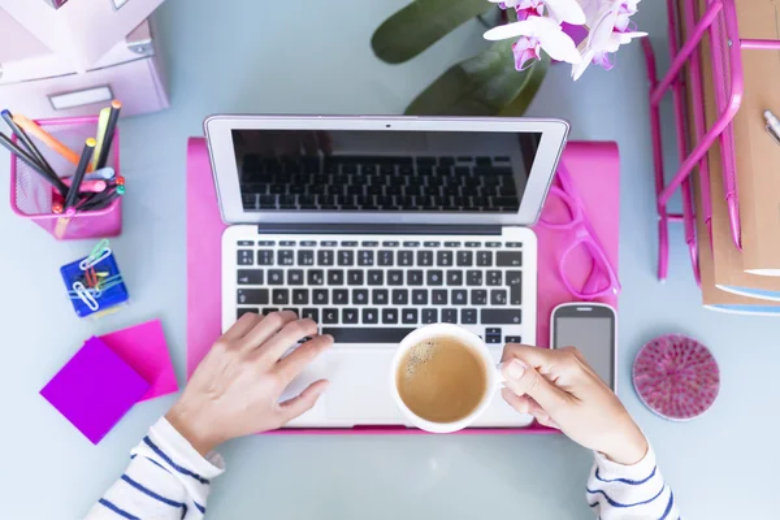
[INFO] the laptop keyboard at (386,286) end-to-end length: 26.7 cm.
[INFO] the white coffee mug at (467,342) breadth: 8.9 cm.
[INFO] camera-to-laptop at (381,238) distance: 104.5 cm.
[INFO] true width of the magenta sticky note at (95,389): 7.8 cm.
